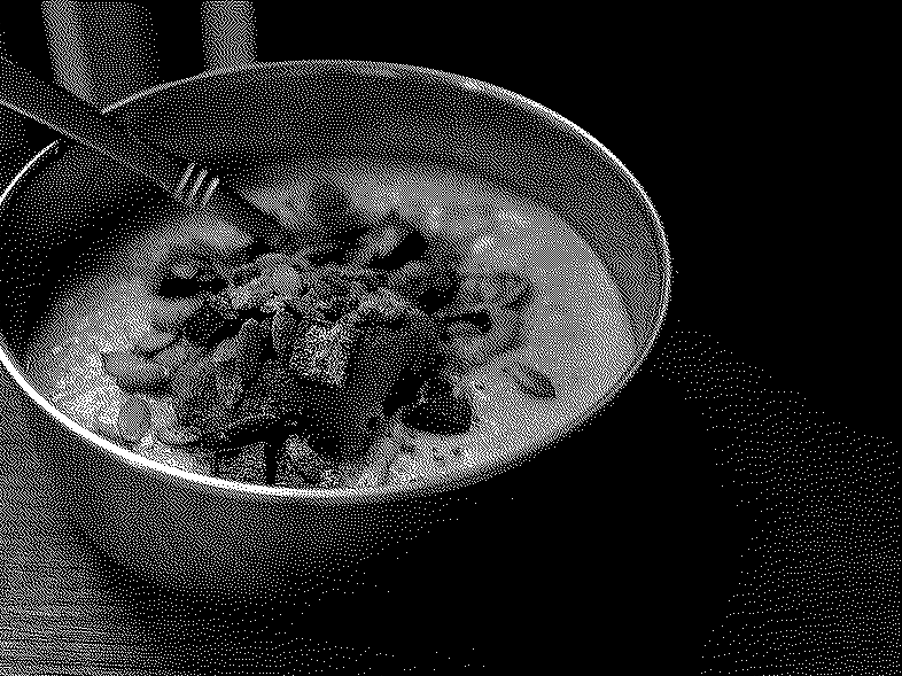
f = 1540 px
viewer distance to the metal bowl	376 millimeters
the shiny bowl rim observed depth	324 millimeters
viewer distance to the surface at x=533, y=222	378 millimeters
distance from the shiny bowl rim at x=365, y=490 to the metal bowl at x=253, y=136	101 millimeters
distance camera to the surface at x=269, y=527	372 millimeters
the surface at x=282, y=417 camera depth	347 millimeters
